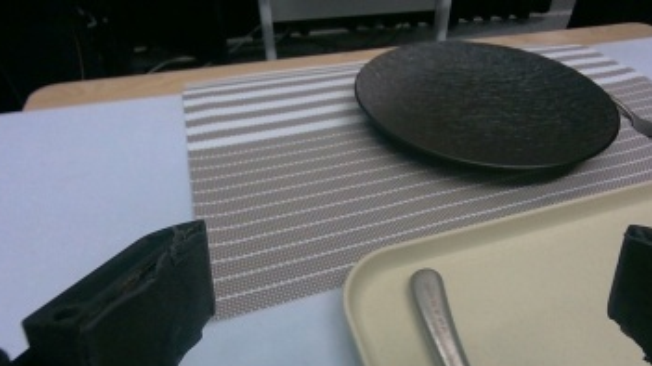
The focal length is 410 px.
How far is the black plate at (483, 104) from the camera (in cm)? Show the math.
Physical span ≈ 20.2 cm
Opposite edges: (355, 83), (617, 127)
Span in pixels = √((617 - 355)² + (127 - 83)²) = 266 px
Distance = focal length × physical span / span in pixels = 410 × 20.2 / 266 = 31.1 cm
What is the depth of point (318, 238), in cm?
23.5
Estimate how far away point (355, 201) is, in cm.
26.0
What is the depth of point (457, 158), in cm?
25.9
